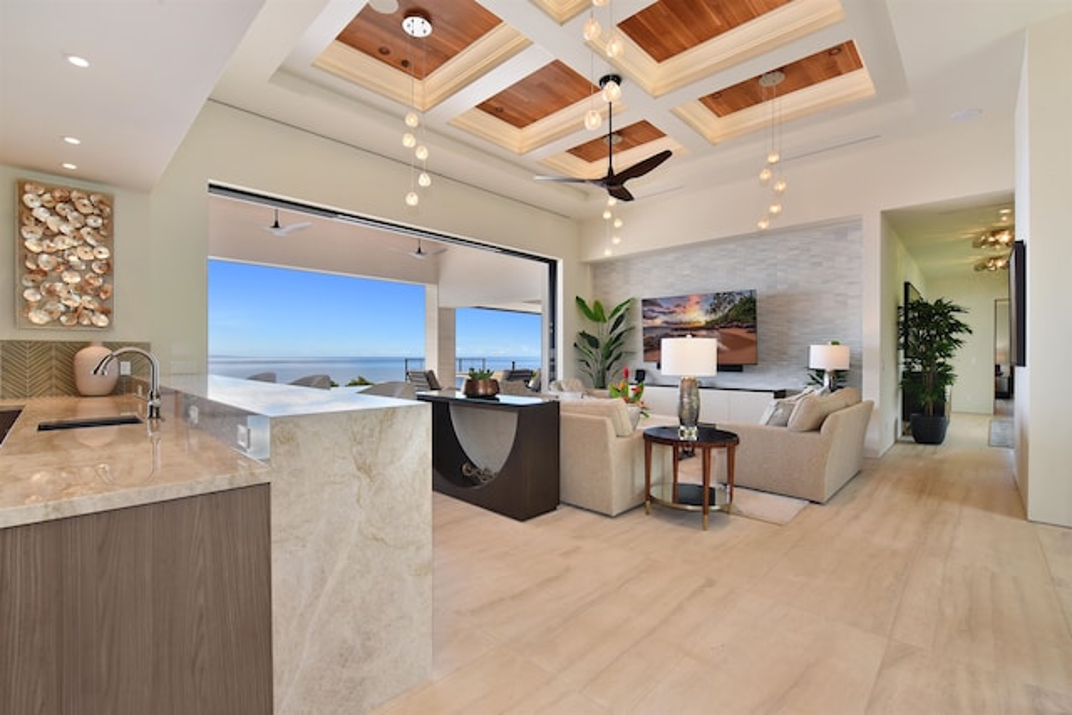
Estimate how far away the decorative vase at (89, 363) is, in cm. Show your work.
Opposite edges: (96, 343), (96, 396)
Physical size ≈ 35.3 cm
Apparent size = 396 − 343 = 53 px
Focal length ≈ 490 px
Depth = focal length × physical size / apparent size = 490 × 35.3 / 53 = 326.4 cm
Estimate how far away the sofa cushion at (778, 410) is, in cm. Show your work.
Opposite edges: (760, 422), (796, 398)
Physical size ≈ 38.0 cm
Apparent size = √((796 − 760)² + (422 − 398)²) = 43 px
Depth = focal length × physical size / apparent size = 490 × 38.0 / 43 = 433.0 cm
